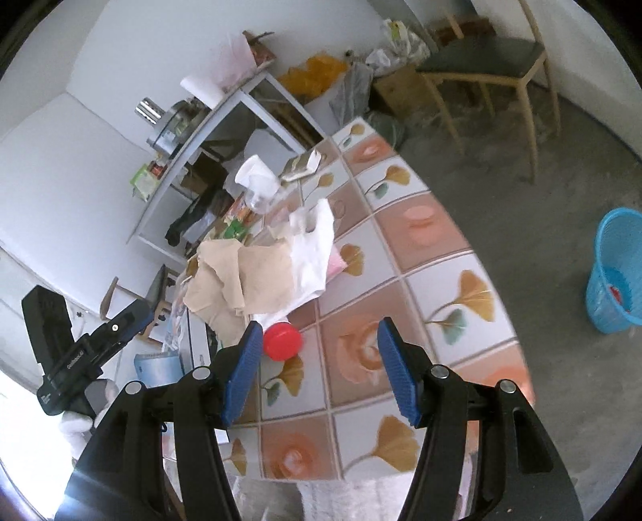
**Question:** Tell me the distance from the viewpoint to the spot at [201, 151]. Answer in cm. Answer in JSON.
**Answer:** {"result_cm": 192.0}

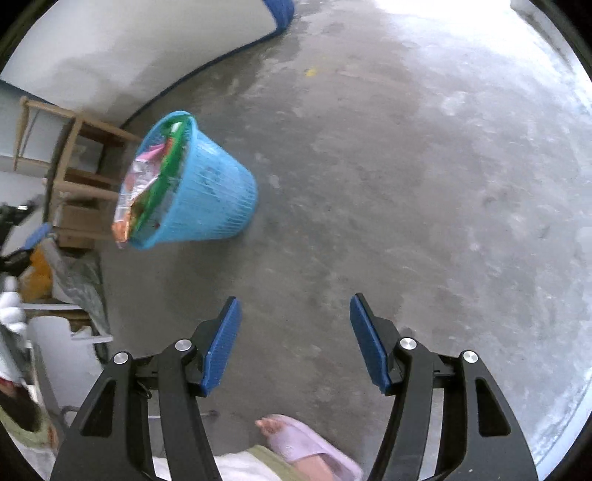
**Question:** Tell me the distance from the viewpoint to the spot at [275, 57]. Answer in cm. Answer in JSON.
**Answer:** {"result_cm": 51.4}

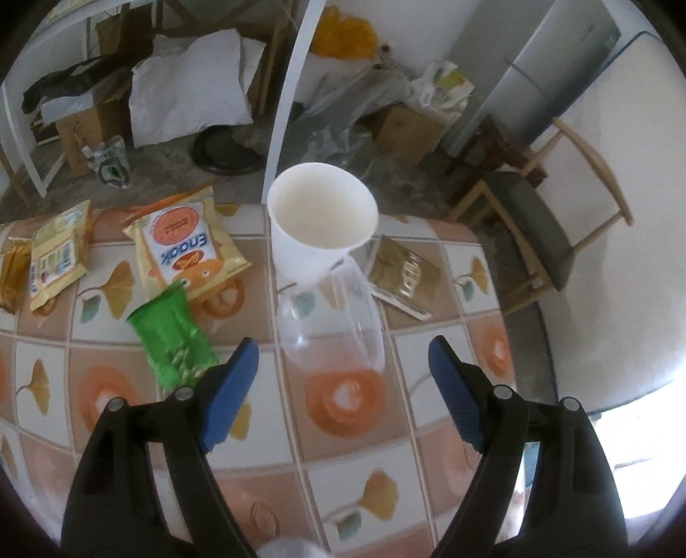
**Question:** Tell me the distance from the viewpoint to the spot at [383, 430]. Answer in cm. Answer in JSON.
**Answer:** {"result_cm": 19.0}

